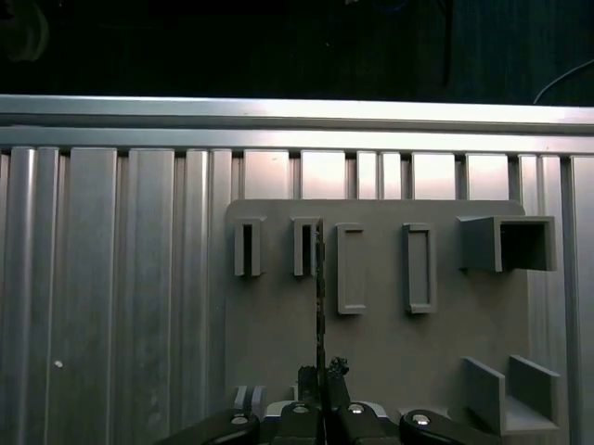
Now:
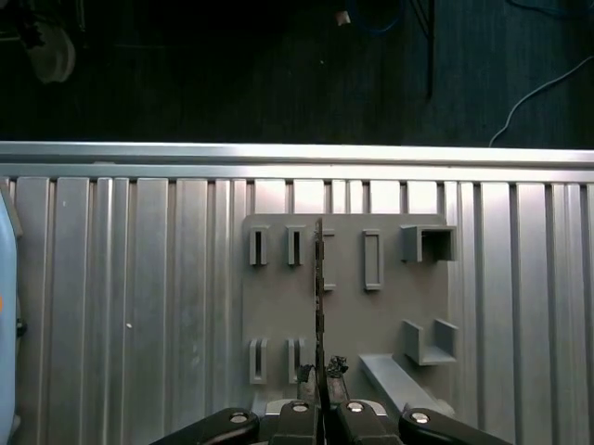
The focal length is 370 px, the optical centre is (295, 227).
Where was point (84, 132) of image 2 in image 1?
hidden
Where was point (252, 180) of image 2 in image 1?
[241, 151]
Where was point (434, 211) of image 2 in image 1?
[506, 198]
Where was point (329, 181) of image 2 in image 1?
[353, 152]
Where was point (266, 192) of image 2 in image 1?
[261, 168]
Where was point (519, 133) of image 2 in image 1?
hidden
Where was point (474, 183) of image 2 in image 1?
[562, 156]
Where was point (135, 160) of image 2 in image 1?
[69, 122]
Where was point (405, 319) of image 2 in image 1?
[467, 357]
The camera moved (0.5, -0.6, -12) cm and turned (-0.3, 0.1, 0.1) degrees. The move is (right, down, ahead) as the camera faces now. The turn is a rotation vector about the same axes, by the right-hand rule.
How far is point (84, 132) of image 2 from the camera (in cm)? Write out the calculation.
Same point in image 1: hidden, so can't triangulate
Depth ≈ 115.5 cm
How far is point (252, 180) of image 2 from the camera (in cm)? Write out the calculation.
Same point in image 1: (241, 151)
Lens distortion: small
Without the rotation = (241, 151) rotated by (0.3, -0.1, -0.1) degrees = (240, 149)
Disparity in y = 149 - 180 = -31 px
Pixels from centre = 149 - 227 = -78 px
Depth = (focal length * move down - pixels from centre * move ahead) / disparity = (370 * (-0.6) - (-78) * (-12)) / (-31) = (-222 - 936) / (-31) = -1158 / (-31) = 37.4 cm
